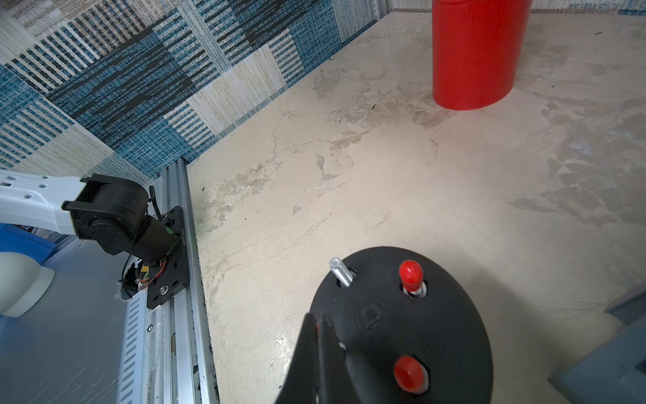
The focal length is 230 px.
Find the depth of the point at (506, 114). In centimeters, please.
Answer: 30.7
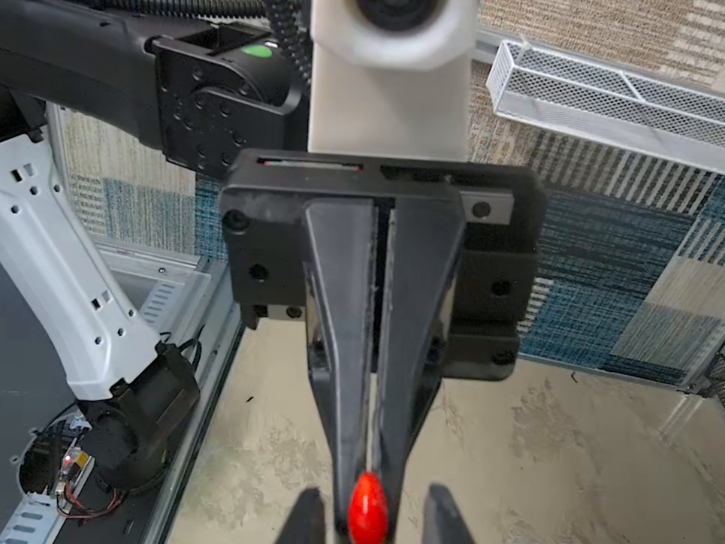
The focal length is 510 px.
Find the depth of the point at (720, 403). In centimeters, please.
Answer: 77.6
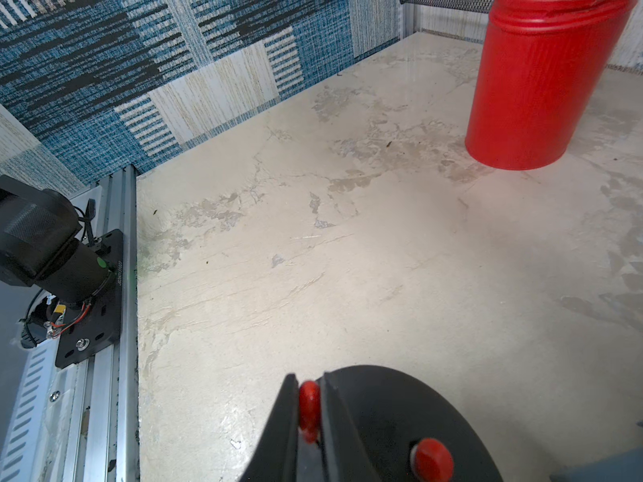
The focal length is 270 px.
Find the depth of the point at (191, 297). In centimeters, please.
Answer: 31.9
